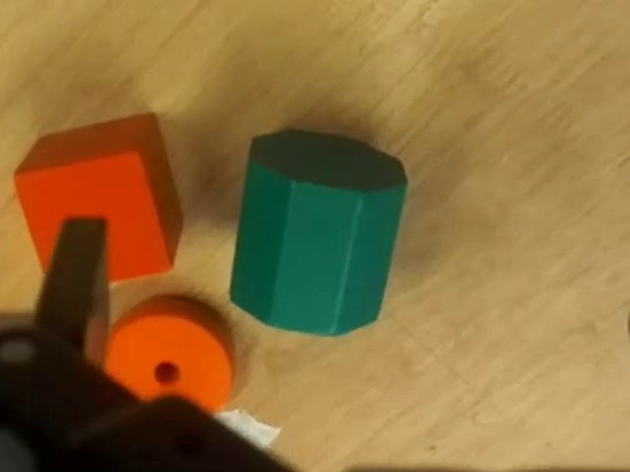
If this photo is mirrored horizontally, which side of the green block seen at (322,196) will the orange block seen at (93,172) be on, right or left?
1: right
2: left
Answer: 1: right
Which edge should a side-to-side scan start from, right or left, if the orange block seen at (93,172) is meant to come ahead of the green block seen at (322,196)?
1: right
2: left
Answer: 2: left
